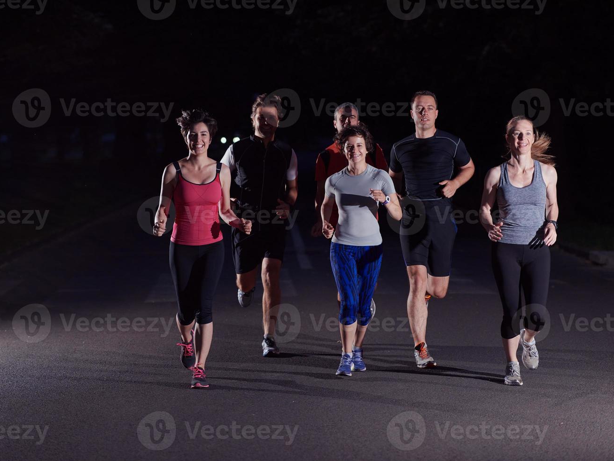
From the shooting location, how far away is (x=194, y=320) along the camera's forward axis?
553 inches

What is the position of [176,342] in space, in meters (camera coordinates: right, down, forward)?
(-1.26, 1.08, 17.21)

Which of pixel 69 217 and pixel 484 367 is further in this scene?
pixel 69 217

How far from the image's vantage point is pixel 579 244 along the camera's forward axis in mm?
31858

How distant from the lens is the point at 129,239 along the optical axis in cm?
3717

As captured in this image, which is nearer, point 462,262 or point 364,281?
point 364,281

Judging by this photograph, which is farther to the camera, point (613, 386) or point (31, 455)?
point (613, 386)

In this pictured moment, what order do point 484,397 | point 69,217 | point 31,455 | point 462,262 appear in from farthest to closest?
point 69,217
point 462,262
point 484,397
point 31,455

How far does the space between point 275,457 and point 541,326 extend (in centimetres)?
399

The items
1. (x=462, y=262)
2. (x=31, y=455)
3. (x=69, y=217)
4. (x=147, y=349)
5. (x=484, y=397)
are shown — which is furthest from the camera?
(x=69, y=217)

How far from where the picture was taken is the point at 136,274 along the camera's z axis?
1051 inches

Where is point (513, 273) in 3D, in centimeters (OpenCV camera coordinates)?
(156, 32, 1346)

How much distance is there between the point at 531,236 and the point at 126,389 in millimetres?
3284

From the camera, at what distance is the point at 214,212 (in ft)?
44.7

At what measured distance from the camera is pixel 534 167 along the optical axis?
44.1ft

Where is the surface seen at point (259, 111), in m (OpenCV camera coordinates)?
(-0.42, -1.04, 15.60)

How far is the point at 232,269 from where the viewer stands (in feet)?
90.5

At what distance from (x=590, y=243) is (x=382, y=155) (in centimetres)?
1669

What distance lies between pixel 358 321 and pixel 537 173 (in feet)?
7.32

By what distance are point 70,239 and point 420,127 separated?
23.3 metres

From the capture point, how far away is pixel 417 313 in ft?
49.1

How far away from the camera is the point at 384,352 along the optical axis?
16.2 metres

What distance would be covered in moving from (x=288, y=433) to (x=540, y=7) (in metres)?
29.3
